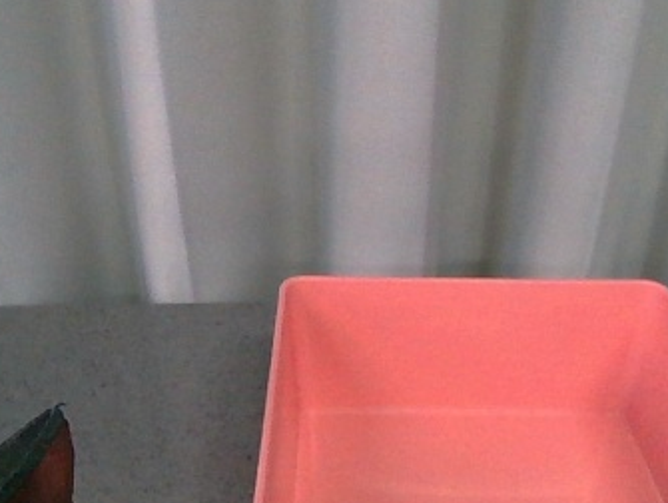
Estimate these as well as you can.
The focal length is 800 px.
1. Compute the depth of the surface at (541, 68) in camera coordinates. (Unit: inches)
Approximately 23 inches.
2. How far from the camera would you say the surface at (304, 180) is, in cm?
Estimated at 65 centimeters.
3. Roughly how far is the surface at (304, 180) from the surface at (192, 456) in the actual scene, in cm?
Just about 25 centimeters.
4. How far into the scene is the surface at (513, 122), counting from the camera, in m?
It's about 0.62 meters away.
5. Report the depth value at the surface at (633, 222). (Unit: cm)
Its depth is about 67 centimeters.
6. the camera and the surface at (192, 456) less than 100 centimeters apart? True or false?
true
